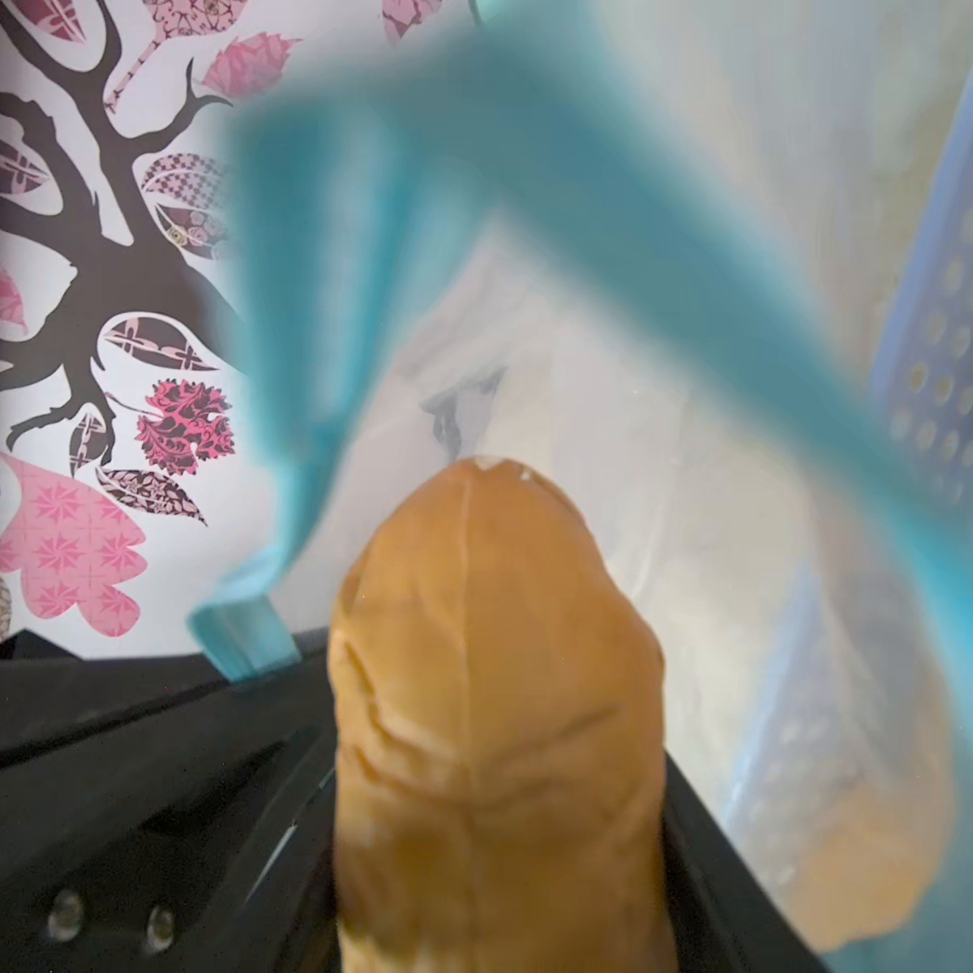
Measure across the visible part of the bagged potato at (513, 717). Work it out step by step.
True size ≈ 4.5 cm
Endpoints: (337, 722), (661, 713)
Apparent size = √((661 − 337)² + (722 − 713)²) = 324 px
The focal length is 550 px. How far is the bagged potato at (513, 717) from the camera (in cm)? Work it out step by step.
Depth = focal length × true size ÷ apparent size = 550 × 4.5 ÷ 324 = 7.6 cm
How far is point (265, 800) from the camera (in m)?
0.116
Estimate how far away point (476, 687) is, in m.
0.070
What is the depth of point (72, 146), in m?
0.405
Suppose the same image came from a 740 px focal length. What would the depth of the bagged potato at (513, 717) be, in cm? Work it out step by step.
Depth = focal length × true size ÷ apparent size = 740 × 4.5 ÷ 324 = 10.3 cm
